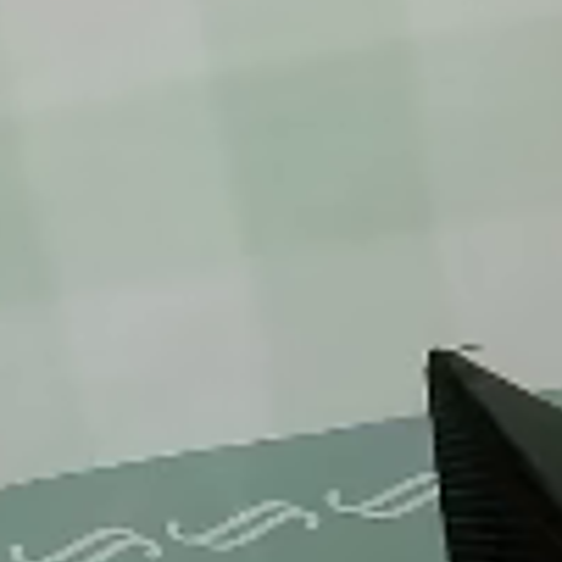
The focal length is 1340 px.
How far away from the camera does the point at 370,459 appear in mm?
288

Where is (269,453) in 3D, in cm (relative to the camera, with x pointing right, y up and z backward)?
(-0.2, -3.7, -28.7)

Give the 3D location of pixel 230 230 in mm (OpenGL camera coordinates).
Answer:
(-10, 10, -271)

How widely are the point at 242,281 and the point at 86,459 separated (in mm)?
52

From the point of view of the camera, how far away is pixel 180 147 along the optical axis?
0.265 meters

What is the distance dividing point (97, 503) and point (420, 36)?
0.394 ft

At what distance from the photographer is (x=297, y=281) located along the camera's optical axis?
27.5 centimetres

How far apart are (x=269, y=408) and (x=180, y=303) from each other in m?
0.030

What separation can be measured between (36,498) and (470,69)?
128 mm

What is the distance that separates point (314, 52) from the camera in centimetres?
26.0

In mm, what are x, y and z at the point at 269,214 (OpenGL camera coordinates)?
(-2, 14, -270)

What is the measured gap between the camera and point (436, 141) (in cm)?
26.7

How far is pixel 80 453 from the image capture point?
0.937 feet

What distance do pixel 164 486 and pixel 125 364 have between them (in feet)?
0.096

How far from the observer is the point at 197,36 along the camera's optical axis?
0.258m

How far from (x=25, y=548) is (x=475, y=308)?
0.110 m

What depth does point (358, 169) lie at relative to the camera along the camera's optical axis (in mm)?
268

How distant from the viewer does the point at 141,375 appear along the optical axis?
281mm
